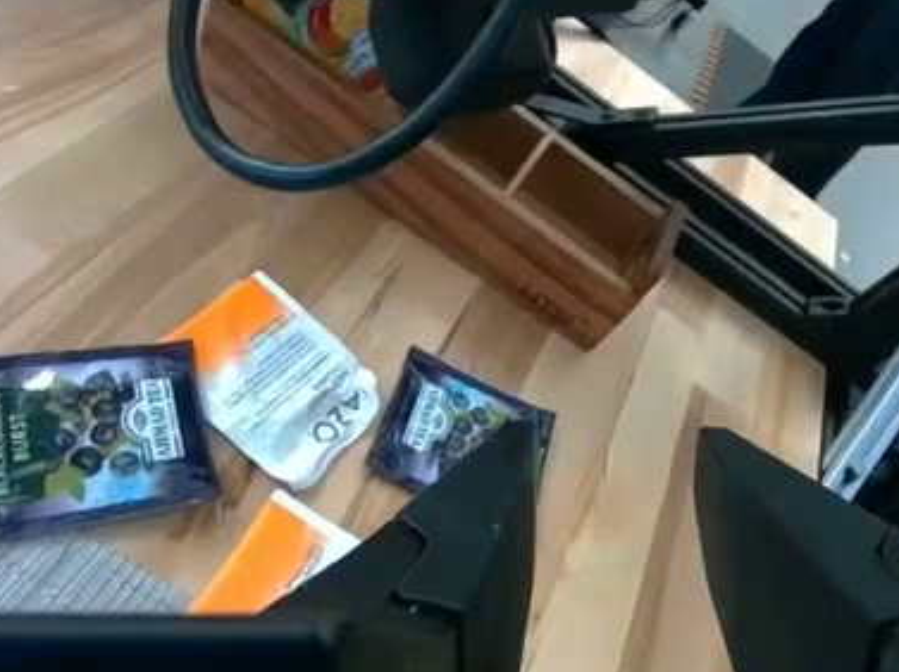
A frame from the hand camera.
Input: If a scanner read the photo column by column starting from the left, which would it reach first: the white-and-orange sachet at pixel (282, 382) or the smaller black sachet at pixel (456, 420)?
Output: the white-and-orange sachet
Input: If the gripper moved sideways into the smaller black sachet at pixel (456, 420), which side of the gripper, right or left, would trail behind the contact, as the camera sees it?
Output: right
